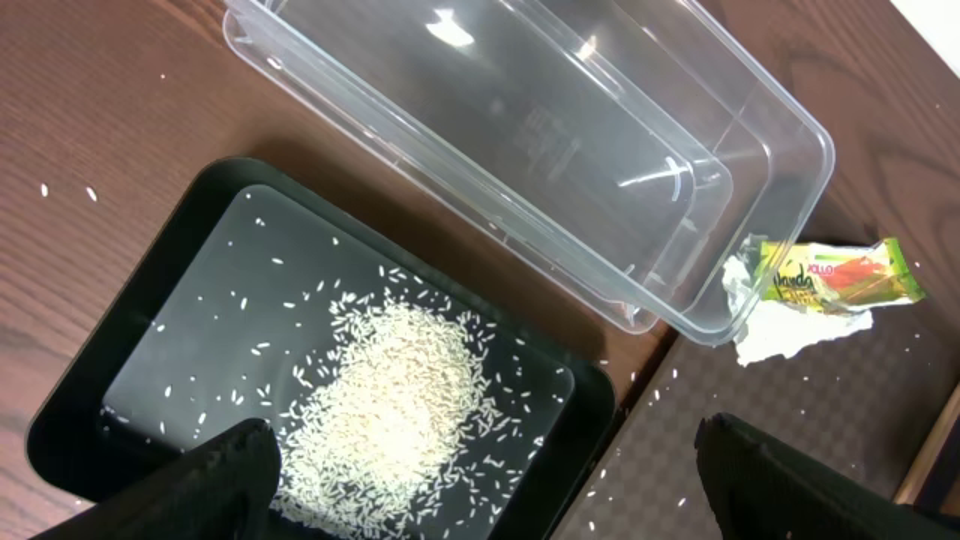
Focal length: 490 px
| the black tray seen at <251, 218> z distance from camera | 28 cm |
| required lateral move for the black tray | left |
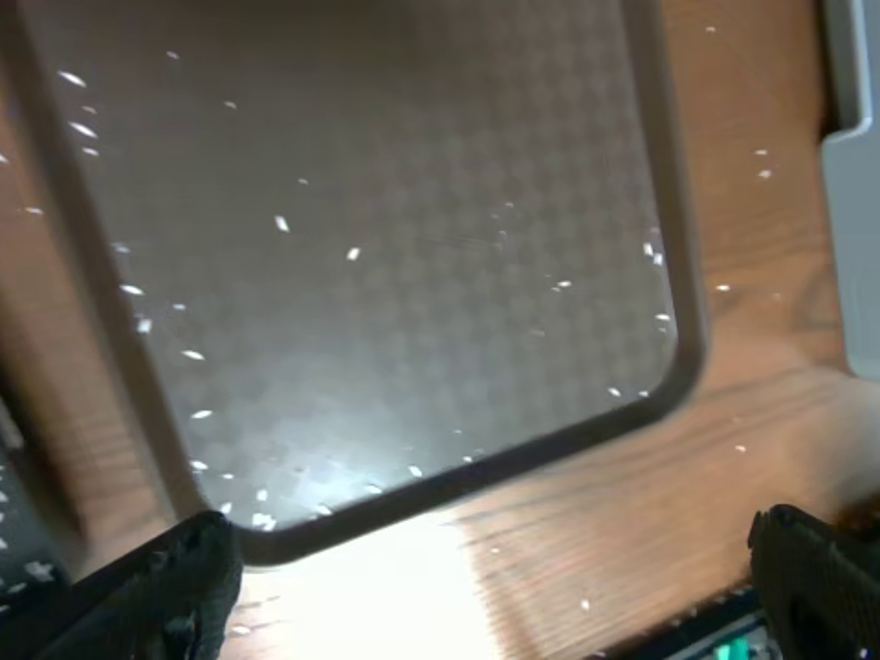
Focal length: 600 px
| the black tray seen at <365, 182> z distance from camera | 29 cm |
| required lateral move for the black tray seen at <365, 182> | left |
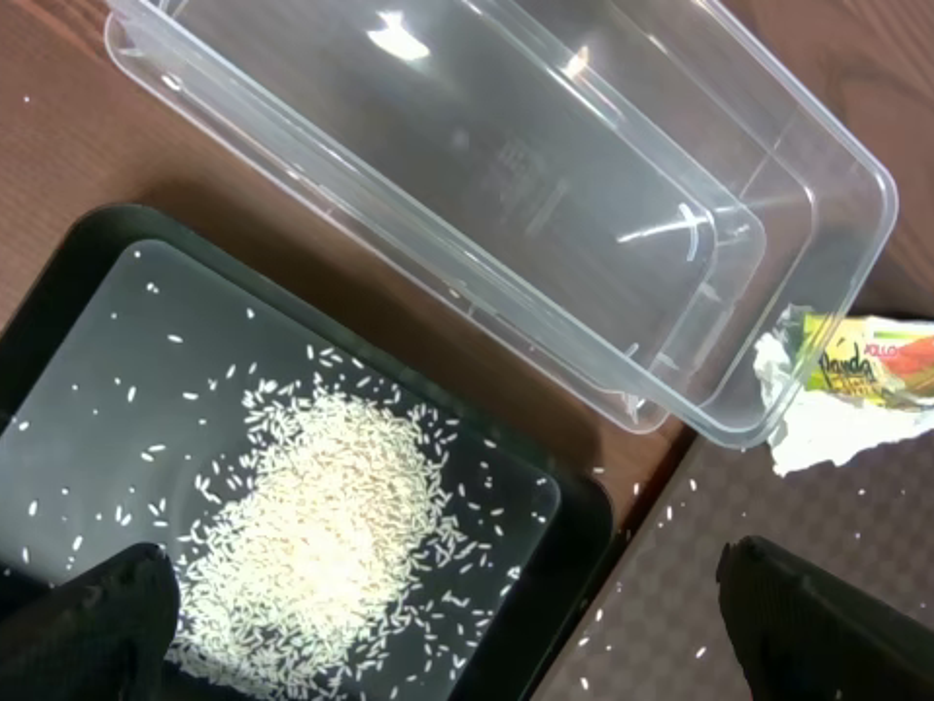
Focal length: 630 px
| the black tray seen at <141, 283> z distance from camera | 28 cm |
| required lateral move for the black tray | left |
